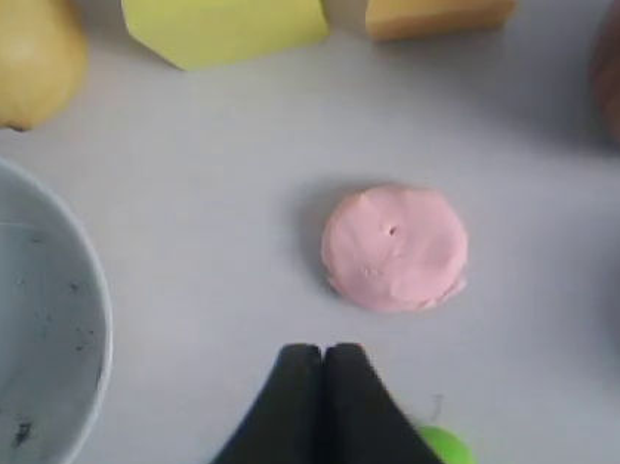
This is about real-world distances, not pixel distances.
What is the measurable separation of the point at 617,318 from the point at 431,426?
0.077m

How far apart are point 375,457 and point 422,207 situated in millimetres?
181

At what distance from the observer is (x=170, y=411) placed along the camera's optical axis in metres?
0.289

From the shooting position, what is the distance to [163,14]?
0.228m

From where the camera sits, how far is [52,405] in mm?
286

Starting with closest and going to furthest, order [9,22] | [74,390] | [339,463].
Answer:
[339,463]
[9,22]
[74,390]

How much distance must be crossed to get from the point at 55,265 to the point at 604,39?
0.214 m

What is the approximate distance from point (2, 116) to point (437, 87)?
16.0cm

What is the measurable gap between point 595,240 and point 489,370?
6.0 centimetres

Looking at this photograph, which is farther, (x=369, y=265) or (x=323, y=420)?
(x=369, y=265)

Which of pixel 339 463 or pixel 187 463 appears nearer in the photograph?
pixel 339 463

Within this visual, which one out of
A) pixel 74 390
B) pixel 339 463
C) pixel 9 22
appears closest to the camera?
pixel 339 463

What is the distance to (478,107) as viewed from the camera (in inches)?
10.63

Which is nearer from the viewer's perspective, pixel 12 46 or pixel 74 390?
pixel 12 46

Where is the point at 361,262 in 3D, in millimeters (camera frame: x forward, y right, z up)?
(265, 19, -11)

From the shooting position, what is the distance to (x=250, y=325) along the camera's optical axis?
0.283 m

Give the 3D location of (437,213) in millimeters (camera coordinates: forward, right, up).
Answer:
(257, 45, 7)

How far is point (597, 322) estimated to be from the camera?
0.856 ft

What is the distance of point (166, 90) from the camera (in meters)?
0.291

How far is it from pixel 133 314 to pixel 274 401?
20.6cm

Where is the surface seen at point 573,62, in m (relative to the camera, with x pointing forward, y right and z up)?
(0.265, 0.096, 0.062)

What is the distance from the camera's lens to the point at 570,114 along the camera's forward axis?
0.264m

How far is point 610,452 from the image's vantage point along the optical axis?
260 millimetres
